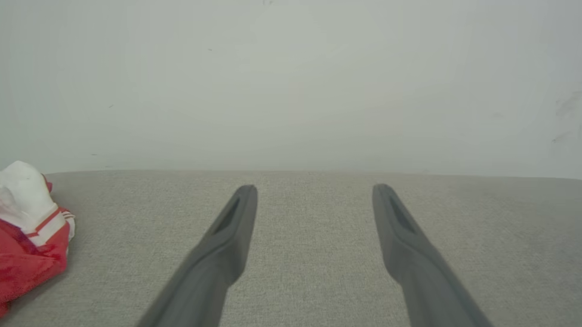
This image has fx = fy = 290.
[request] What depth would a depth sensor at the camera report for pixel 368,142 in centimeters?
[reply] 66.3 centimeters
[request] How far away does pixel 492,260 sit from the point where this was shot in centimeters?
[reply] 29.2 centimeters
[request] I want to know how far pixel 240,49 is from the camera. (in centimeters)
[reply] 57.3 centimeters
[request] From where this photo was taken, how far away is pixel 168,318 in centimeters?
[reply] 6.3 centimeters
[request] Would you say pixel 107,175 is behind pixel 30,259, depth-wise, from the camera's view? True or false?
[reply] True
[request] Camera-to-pixel 177,228 range in centimeters?
[reply] 33.7 centimeters
